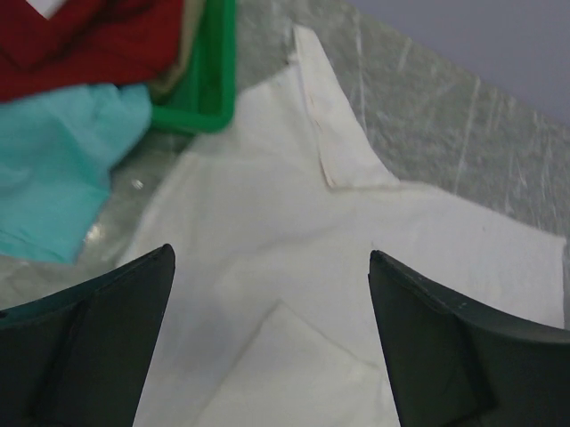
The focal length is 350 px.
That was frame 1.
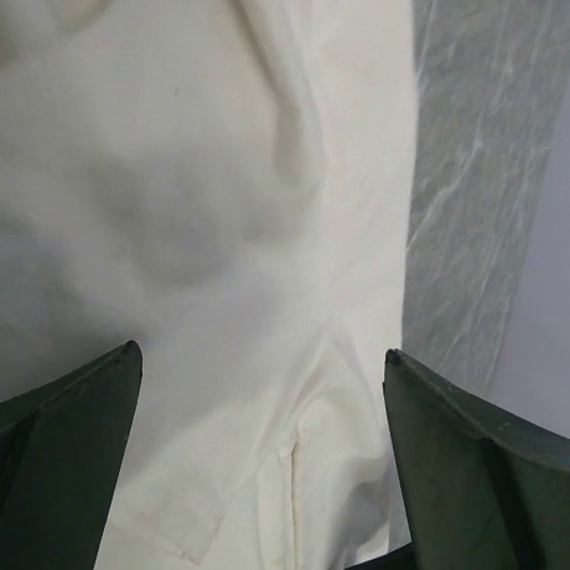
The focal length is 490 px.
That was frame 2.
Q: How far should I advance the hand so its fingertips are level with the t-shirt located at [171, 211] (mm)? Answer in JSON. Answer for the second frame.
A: {"result_mm": 43}
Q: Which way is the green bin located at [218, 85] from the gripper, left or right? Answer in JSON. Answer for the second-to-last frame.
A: {"result": "left"}
